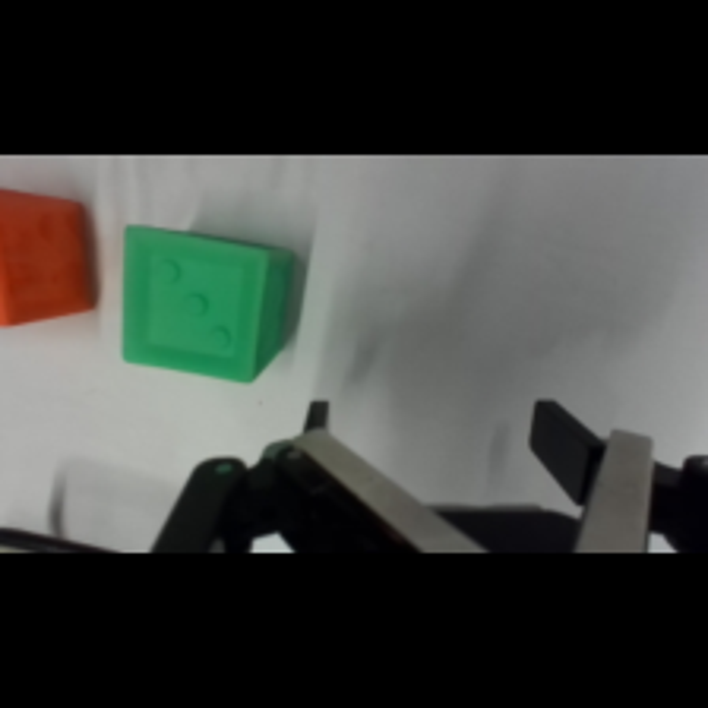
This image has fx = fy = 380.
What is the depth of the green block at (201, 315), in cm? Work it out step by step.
True size ≈ 5.1 cm
Endpoints: (192, 371), (214, 240)
Apparent size = sqrt((214 - 192)^2 + (371 - 240)^2) = 133 px
Depth = focal length * true size / apparent size = 380 * 5.1 / 133 = 14.6 cm
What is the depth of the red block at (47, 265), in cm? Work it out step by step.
True size ≈ 5.3 cm
Endpoints: (47, 197), (47, 317)
Apparent size = 317 - 197 = 120 px
Depth = focal length * true size / apparent size = 380 * 5.3 / 120 = 16.8 cm
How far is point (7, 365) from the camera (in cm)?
20.4
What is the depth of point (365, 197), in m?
0.181
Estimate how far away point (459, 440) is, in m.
0.206
